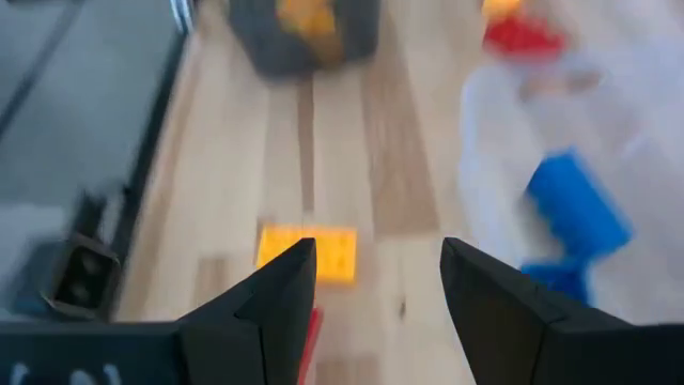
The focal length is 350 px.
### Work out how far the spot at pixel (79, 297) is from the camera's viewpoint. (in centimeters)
Roughly 21.4 centimeters.

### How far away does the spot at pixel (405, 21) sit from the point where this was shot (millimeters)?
Roughly 359 millimeters.

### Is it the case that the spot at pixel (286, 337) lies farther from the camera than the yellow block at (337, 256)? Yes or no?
No.

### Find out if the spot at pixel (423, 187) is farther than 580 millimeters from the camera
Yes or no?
No.

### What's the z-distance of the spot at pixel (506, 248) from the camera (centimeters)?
Roughly 22.9 centimeters.

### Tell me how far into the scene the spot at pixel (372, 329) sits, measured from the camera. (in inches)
Roughly 8.4 inches.

